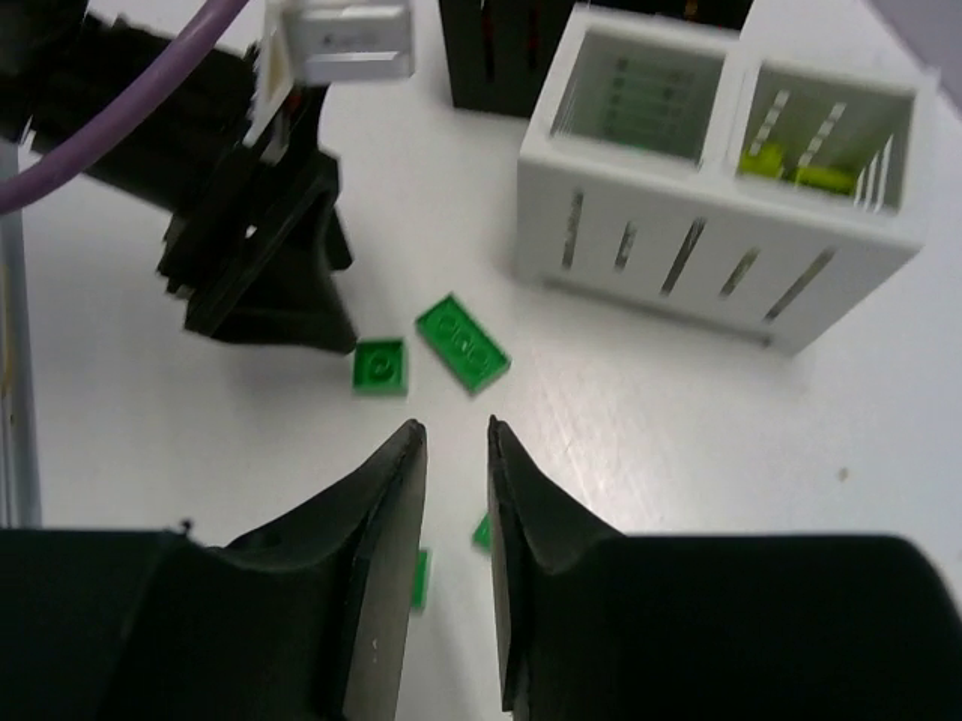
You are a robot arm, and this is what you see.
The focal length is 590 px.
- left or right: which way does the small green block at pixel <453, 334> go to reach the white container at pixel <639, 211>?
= right
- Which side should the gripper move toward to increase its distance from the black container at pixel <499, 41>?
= left
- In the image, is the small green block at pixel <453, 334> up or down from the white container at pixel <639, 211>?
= down
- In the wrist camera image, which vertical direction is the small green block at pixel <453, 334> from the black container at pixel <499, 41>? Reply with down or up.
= down
